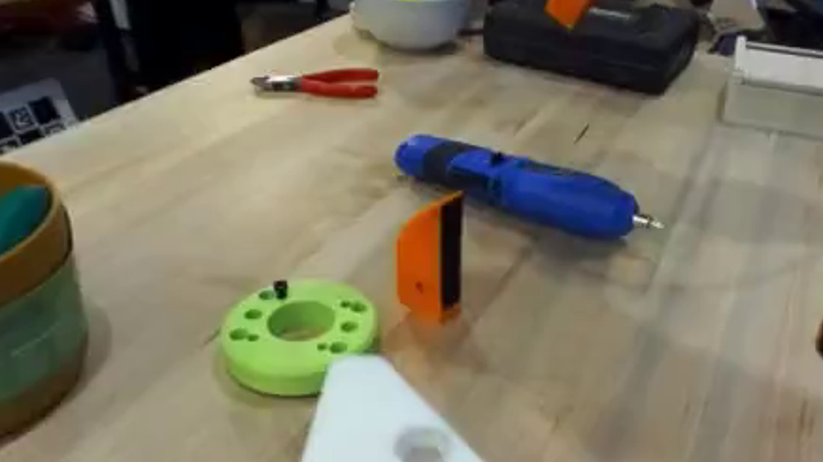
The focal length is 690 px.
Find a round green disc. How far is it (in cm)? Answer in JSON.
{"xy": [284, 336], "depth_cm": 41.3}
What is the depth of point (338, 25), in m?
0.93
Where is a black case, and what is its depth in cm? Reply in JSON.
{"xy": [629, 44], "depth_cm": 75.7}
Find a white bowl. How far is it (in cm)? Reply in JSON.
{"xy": [410, 25], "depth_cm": 80.7}
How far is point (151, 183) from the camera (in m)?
0.56
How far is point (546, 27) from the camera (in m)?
0.79
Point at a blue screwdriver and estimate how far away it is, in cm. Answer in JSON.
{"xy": [565, 198], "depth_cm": 50.7}
